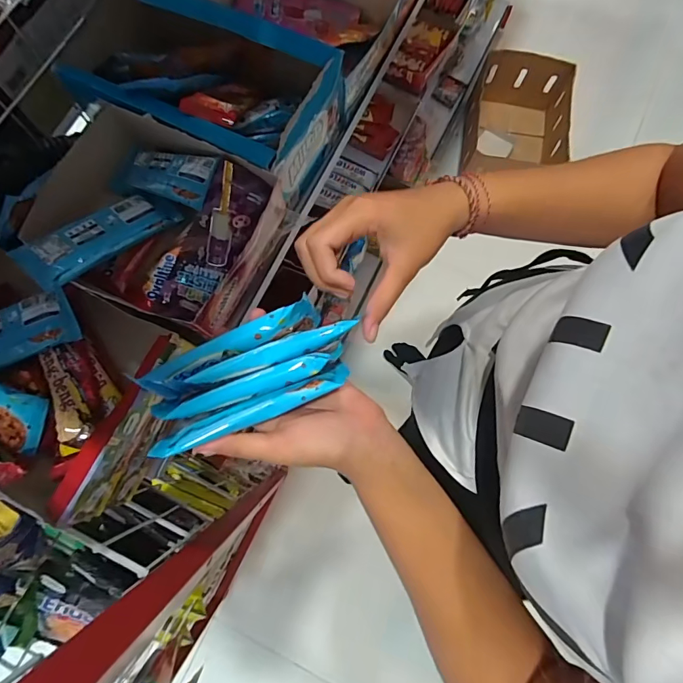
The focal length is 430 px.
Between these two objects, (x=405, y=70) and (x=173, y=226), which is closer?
(x=173, y=226)

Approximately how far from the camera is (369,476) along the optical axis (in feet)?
0.976

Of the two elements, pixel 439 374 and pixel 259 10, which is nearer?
pixel 439 374

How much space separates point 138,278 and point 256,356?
0.182 meters

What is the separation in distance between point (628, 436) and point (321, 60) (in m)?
0.397

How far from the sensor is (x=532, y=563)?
22.0cm

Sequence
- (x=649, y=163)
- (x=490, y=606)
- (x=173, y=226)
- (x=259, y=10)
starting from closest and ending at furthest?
1. (x=490, y=606)
2. (x=649, y=163)
3. (x=173, y=226)
4. (x=259, y=10)

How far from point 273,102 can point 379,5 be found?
191 mm

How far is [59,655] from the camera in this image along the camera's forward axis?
21.4 centimetres

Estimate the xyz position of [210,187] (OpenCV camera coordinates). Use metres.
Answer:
(-0.114, -0.134, 0.367)

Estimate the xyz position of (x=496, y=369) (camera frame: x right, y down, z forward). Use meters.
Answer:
(0.125, 0.021, 0.351)

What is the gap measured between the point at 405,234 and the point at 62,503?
307 mm

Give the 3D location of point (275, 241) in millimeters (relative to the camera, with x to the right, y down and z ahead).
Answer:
(-67, -102, 431)

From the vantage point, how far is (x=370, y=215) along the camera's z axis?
0.283 meters

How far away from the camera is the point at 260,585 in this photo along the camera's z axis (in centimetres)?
125.5

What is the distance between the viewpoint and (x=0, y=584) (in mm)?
489

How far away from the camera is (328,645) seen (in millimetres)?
1237

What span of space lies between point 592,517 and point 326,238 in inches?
8.03

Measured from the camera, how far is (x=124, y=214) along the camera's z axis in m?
0.377

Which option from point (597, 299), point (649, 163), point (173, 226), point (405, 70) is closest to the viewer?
point (597, 299)

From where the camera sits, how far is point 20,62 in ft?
1.335

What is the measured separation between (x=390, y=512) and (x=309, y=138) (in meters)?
0.332
